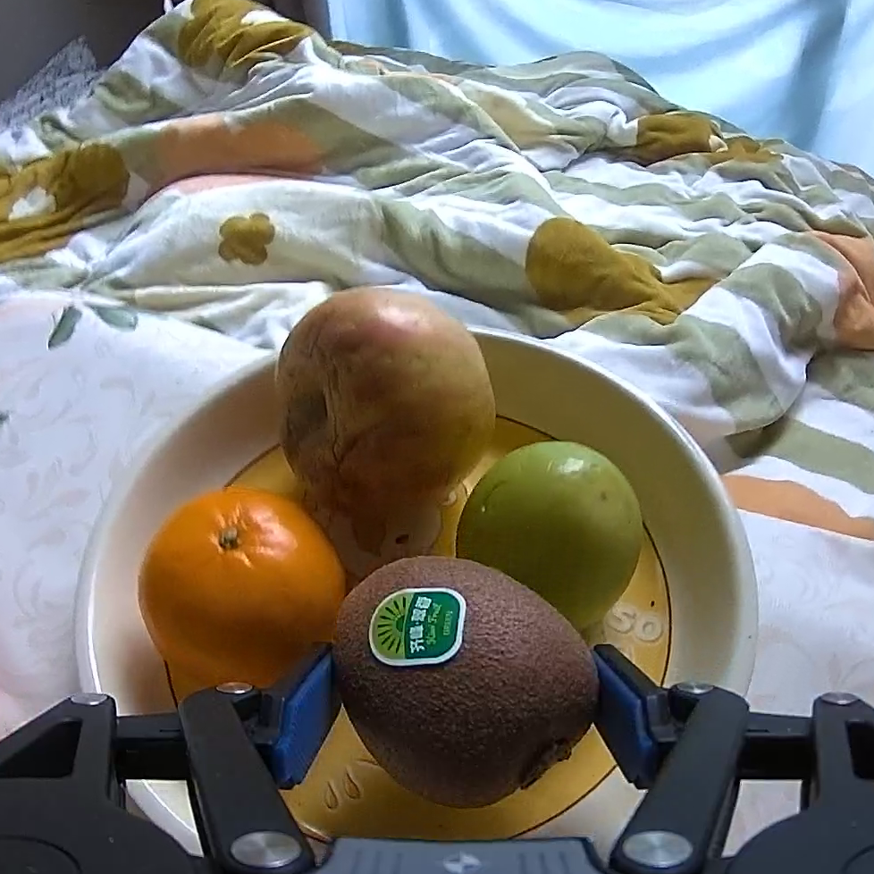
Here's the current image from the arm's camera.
Q: Compute the norm of the vector from the cream bowl at pixel (708, 522) to the kiwi at pixel (466, 677).
(A) 2.3 inches
(B) 4.3 inches
A: B
Q: What's the distance from my viewpoint to the cream bowl?
(A) 14.1 inches
(B) 7.5 inches
A: B
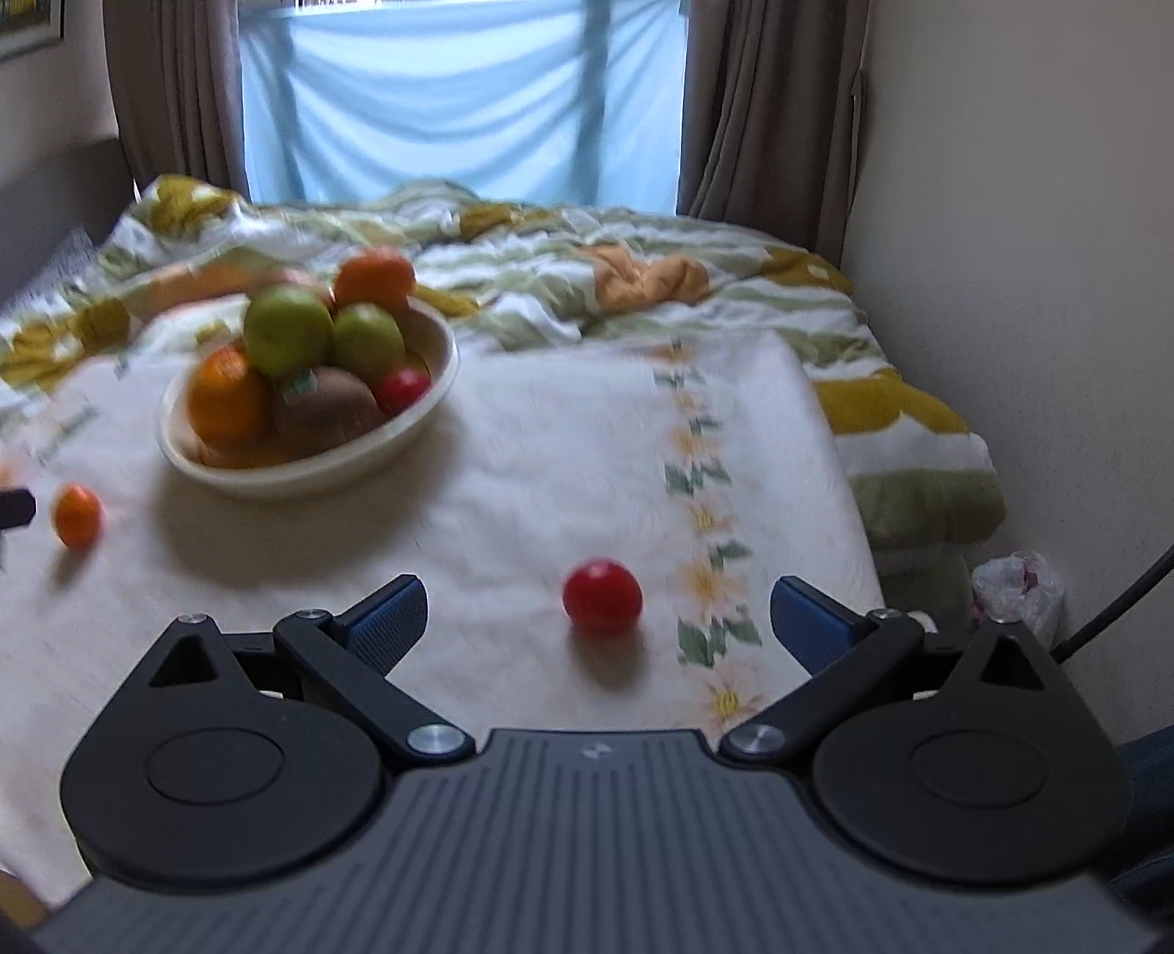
Q: Compute the norm of the vector from the loose small red fruit at pixel (602, 596) to the plastic bag at pixel (1017, 588).
(A) 50.5 inches
(B) 25.1 inches
A: B
Q: What's the distance from my viewpoint to the loose small red fruit?
(A) 8.1 inches
(B) 12.8 inches
A: A
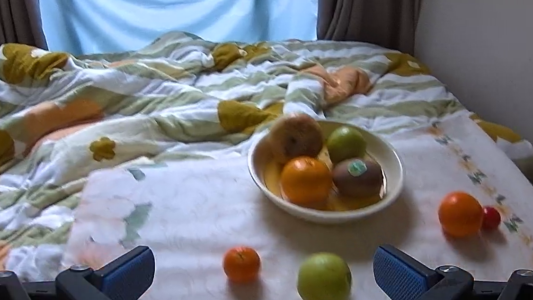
Q: Compute the norm of the vector from the rumpled flowered quilt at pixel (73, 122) to the cloth at pixel (178, 199).
(A) 46.9 inches
(B) 90.8 inches
(C) 12.5 inches
(D) 24.2 inches
A: D
Q: What's the distance from my viewpoint to the small red fruit?
(A) 14.3 inches
(B) 2.6 inches
(C) 4.6 inches
(D) 8.1 inches
A: A
